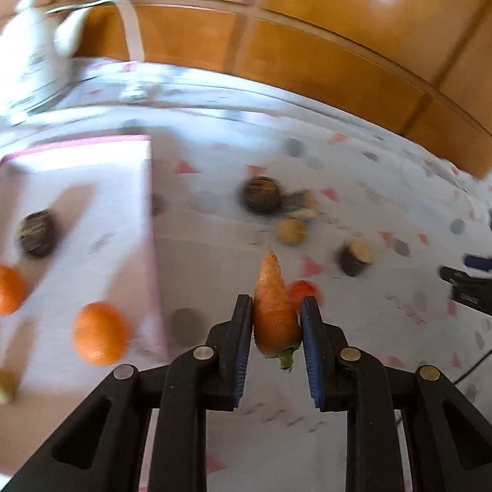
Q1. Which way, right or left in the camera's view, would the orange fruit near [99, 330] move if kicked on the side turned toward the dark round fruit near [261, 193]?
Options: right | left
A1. left

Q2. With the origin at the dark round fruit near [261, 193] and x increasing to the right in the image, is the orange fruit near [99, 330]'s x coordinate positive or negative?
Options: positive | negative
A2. negative

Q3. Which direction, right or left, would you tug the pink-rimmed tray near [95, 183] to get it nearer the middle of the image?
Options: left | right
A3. right

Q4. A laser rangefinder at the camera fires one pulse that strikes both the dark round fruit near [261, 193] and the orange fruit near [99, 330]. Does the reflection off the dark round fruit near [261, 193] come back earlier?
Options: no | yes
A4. no

